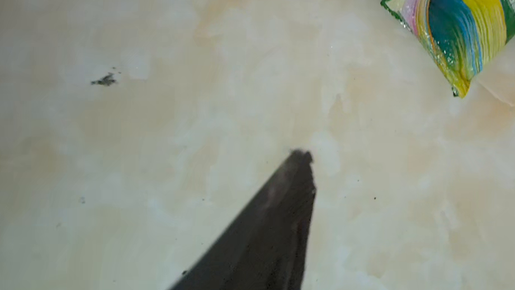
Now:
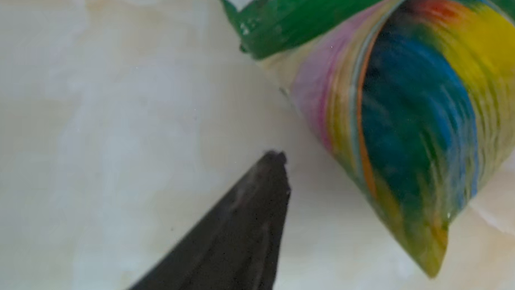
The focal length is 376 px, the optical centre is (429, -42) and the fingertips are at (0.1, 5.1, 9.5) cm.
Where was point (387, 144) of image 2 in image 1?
[439, 30]
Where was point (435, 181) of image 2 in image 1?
[460, 48]
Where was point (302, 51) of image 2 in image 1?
out of view
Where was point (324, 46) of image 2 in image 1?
out of view
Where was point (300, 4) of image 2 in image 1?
out of view
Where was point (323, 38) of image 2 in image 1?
out of view
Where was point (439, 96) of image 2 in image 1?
[458, 13]
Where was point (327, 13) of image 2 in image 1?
out of view
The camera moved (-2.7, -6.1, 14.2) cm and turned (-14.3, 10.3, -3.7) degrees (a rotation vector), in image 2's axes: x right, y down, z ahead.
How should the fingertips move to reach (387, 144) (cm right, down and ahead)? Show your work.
In image 1: (439, 30)
Lens distortion: small
Without the rotation = (439, 30) rotated by (14.3, -10.3, 3.7) degrees = (369, -66)
Disparity in y = -66 − 144 = -210 px
Pixels from centre = -66 − (-42) = -24 px
Depth = (focal length × move down − pixels from centre × move ahead) ÷ disparity = (376 × (-6.1) − (-24) × 14.2) ÷ (-210) = (-2293.6 − (-340.8)) ÷ (-210) = -1952.8 ÷ (-210) = 9.3 cm
Right of the camera ≈ -1.0 cm
Down from the camera ≈ 4.3 cm
From the fingertips = (right, down, depth) − fingertips = (-1.0, 4.3, 9.3) − (0.1, 5.1, 9.5) = (-1.1, -0.8, -0.2) cm
Between the fingers? yes
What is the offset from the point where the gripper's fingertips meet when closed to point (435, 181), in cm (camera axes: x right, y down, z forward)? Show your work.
In image 1: (460, 48)
Lens distortion: small
Without the rotation = (460, 48) rotated by (14.3, -10.3, 3.7) degrees = (389, -48)
Disparity in y = -48 − 181 = -229 px
Pixels from centre = -48 − (-42) = -6 px
Depth = (focal length × move down − pixels from centre × move ahead) ÷ disparity = (376 × (-6.1) − (-6) × 14.2) ÷ (-229) = (-2293.6 − (-85.2)) ÷ (-229) = -2208.4 ÷ (-229) = 9.6 cm
Right of the camera ≈ 0.2 cm
Down from the camera ≈ 5.3 cm
From the fingertips = (right, down, depth) − fingertips = (0.2, 5.3, 9.6) − (0.1, 5.1, 9.5) = (0.1, 0.2, 0.1) cm
Between the fingers? yes
